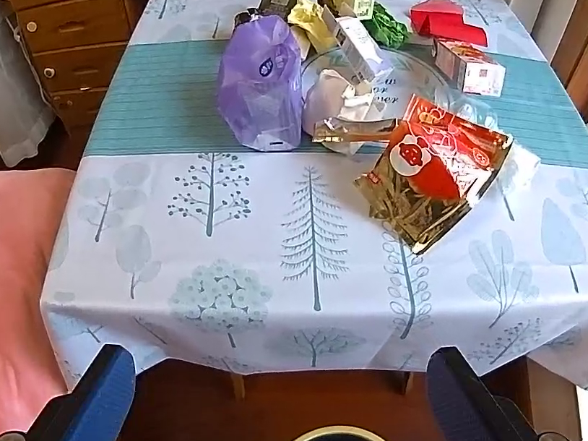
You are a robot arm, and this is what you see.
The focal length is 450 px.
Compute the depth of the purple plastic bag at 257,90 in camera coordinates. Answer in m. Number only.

0.399

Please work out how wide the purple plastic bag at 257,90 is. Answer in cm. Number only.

8.0

